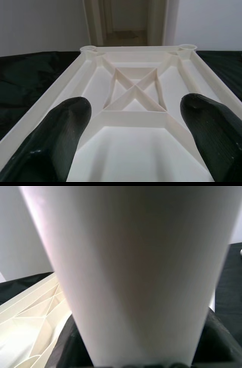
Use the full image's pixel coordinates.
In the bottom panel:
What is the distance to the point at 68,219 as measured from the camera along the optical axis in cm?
3.8

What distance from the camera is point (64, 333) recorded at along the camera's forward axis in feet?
0.216

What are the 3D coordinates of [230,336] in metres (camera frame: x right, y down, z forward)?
(0.043, 0.024, 0.061)

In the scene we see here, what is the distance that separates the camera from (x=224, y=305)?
263mm

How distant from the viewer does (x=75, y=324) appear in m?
0.068

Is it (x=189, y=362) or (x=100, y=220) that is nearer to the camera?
(x=100, y=220)

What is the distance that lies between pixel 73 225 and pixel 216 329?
2.59 inches

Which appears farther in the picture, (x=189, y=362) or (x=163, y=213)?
(x=189, y=362)

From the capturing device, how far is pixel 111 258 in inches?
1.62

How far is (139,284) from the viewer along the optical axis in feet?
0.147

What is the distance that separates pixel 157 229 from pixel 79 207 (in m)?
0.020

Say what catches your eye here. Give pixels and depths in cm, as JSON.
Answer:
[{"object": "held leg", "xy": [133, 269], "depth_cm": 4.3}]

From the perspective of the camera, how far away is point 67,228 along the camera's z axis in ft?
0.130

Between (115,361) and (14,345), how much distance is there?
30.3 cm

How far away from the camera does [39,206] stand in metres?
0.039

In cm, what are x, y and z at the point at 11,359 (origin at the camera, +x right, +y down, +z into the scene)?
(-17.6, 13.4, 24.5)
